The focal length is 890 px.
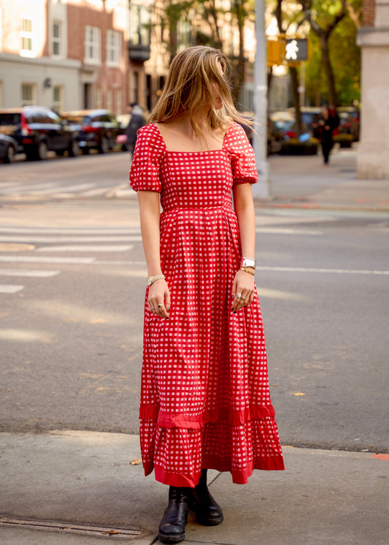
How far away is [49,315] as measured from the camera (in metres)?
7.63

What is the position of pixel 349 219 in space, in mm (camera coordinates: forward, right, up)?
(14805, 2575, 881)

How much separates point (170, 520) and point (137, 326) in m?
3.83

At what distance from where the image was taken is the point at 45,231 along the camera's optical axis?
513 inches

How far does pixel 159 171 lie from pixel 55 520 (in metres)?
1.47

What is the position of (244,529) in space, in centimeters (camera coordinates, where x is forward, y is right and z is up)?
(352, 20, -101)

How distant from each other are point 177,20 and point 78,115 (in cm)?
677

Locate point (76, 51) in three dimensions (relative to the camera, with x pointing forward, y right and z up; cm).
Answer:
(4984, -658, 1237)

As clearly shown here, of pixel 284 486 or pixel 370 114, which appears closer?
pixel 284 486

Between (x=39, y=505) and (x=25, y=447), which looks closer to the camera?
(x=39, y=505)

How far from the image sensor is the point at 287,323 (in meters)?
7.26

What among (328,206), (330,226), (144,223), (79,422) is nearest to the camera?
(144,223)

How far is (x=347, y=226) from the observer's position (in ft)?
45.4

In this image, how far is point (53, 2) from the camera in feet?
152

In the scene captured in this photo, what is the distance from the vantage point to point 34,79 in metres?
45.2

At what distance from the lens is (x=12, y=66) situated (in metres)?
42.9

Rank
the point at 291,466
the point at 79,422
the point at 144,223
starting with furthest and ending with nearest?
the point at 79,422 > the point at 291,466 > the point at 144,223

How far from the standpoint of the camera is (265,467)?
357 centimetres

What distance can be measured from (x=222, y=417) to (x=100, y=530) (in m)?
0.65

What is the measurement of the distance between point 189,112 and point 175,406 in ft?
3.70

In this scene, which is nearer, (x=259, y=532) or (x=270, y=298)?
(x=259, y=532)

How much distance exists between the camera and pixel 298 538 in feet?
11.2

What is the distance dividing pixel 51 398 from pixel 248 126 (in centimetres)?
255
